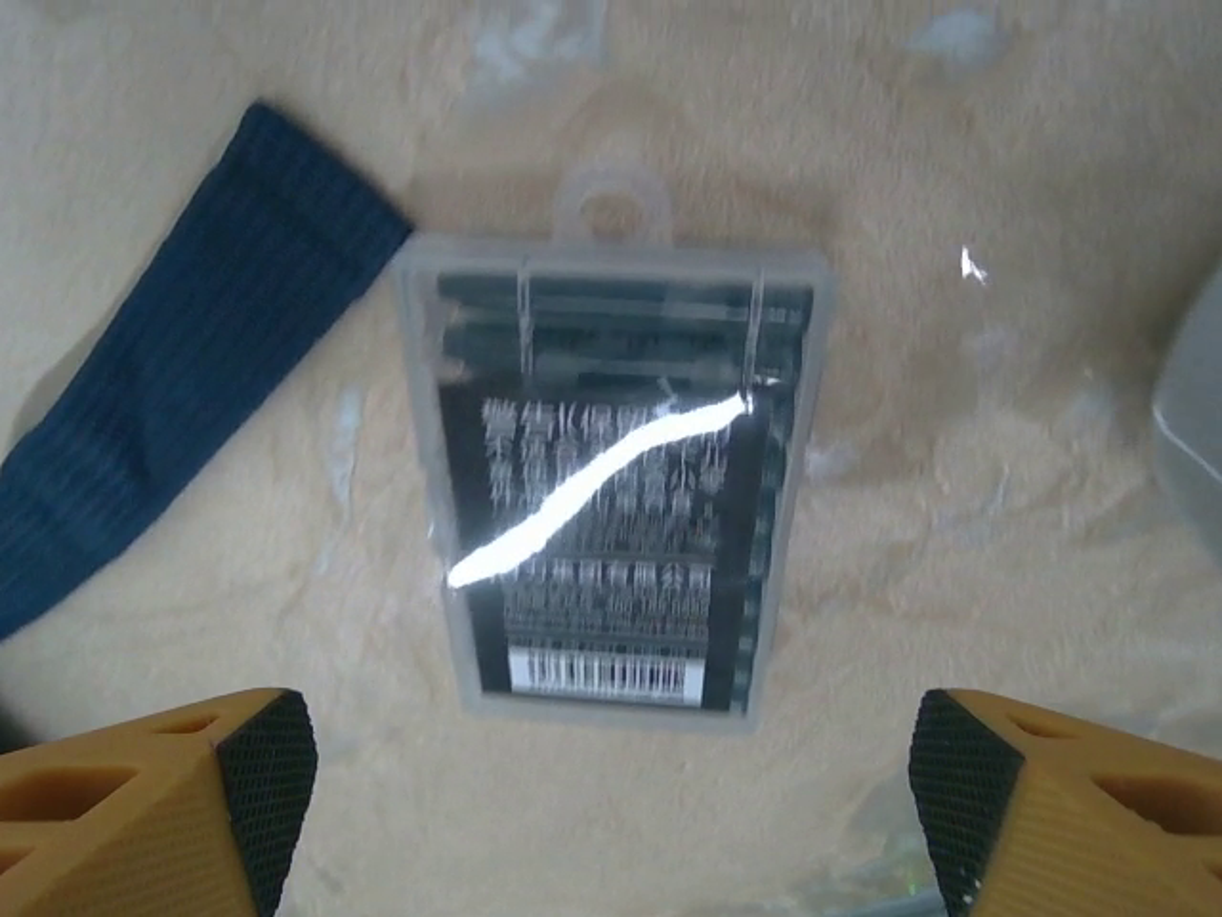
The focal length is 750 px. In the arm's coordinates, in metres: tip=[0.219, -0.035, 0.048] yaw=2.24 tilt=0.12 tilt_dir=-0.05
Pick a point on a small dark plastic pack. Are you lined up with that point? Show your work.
Small dark plastic pack: at (611, 488)
Where the gripper would land: (636, 577)
Gap right in the picture ≈ -0.003 m
Gap up in the picture ≈ 0.017 m
Picture right, in the arm's axes = (cos(yaw), sin(yaw)) = (cos(2.24), sin(2.24)) = (-0.620, 0.784)
Picture up, in the arm's axes = (-sin(yaw), cos(yaw)) = (-0.784, -0.620)
Move = gap right * picture right + gap up * picture up = -0.003 * (-0.620, 0.784) + 0.017 * (-0.784, -0.620) = (-0.011, -0.013) m
New position = tip + move = (0.219, -0.035) + (-0.011, -0.013) = (0.208, -0.048) m
Distance to move = sqrt((-0.011)^2 + (-0.013)^2) = 0.017 m
Lined up (within 0.02 m)? 0.017 < 0.02, so yes
